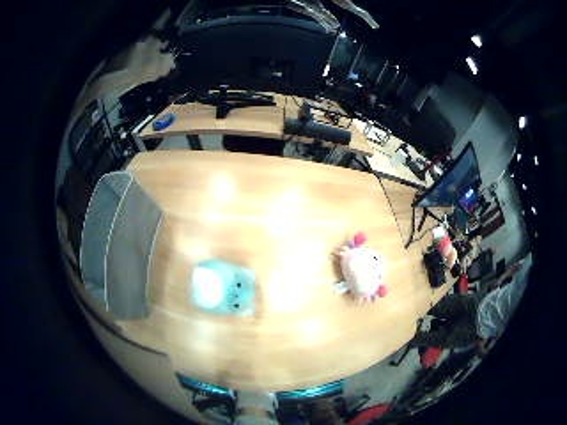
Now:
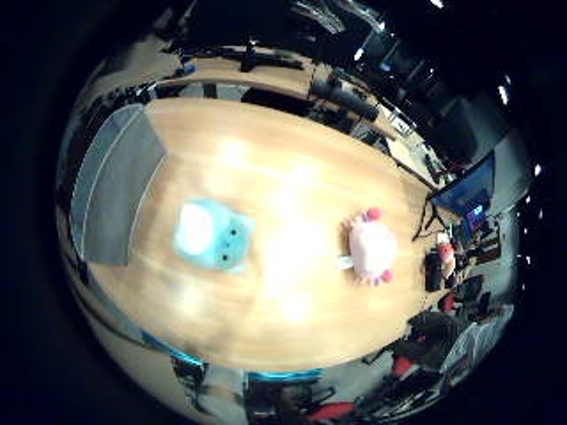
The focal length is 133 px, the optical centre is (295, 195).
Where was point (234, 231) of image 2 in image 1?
[240, 283]
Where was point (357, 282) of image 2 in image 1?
[355, 302]
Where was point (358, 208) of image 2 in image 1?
[346, 234]
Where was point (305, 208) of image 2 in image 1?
[297, 246]
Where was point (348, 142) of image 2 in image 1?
[327, 172]
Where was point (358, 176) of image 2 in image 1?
[342, 203]
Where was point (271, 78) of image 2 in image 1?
[246, 123]
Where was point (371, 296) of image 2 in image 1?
[371, 311]
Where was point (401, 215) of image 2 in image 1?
[390, 227]
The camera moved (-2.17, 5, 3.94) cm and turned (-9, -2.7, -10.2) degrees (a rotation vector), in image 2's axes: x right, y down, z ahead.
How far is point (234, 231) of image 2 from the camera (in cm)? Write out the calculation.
In image 1: (240, 283)
Lens distortion: too large to triangulate
Estimated depth ~ 18.4 cm
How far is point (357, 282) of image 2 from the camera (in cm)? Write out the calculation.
In image 1: (355, 302)
Lens distortion: too large to triangulate
Estimated depth ~ 26.4 cm
